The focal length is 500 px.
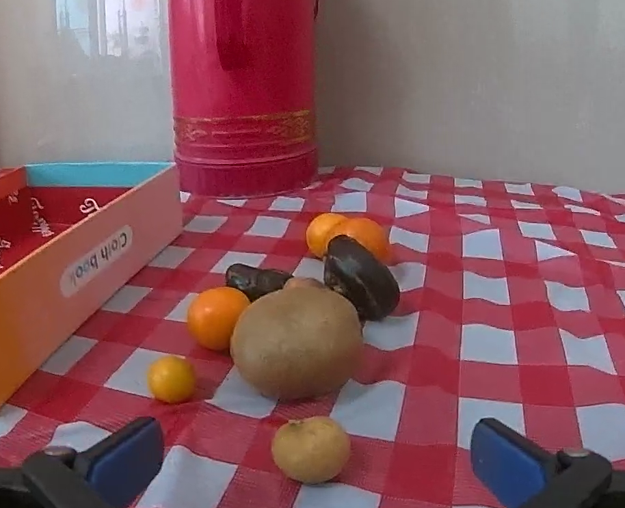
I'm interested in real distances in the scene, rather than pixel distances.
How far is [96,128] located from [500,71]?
20.89 inches

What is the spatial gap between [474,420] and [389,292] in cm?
8.4

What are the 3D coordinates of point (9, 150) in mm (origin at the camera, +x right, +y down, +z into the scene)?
(-492, -179, 713)

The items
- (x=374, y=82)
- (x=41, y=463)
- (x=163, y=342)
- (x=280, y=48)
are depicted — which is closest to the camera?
(x=41, y=463)

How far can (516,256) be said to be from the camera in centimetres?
34.1

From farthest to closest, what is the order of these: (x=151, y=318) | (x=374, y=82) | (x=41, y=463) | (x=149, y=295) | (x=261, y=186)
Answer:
(x=374, y=82) > (x=261, y=186) > (x=149, y=295) > (x=151, y=318) > (x=41, y=463)

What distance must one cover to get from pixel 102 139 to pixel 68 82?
10.4cm

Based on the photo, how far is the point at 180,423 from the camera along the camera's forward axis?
20.3 centimetres

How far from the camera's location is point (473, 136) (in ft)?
1.800

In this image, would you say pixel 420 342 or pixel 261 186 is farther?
pixel 261 186

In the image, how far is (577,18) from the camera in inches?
18.35

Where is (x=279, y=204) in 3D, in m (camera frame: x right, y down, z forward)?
(-0.030, -0.045, 0.459)

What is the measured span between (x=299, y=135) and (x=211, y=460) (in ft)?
1.192

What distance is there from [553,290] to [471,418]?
0.141m

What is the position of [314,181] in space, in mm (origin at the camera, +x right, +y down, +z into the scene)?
(2, -74, 520)

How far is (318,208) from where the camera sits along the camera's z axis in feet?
1.451

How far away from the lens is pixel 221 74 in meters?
0.435

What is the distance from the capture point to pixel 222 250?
37.0 cm

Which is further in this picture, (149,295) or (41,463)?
(149,295)

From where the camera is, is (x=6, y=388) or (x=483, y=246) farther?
(x=483, y=246)

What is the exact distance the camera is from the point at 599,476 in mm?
72

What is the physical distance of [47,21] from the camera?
61.3cm

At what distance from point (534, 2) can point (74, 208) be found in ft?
1.682
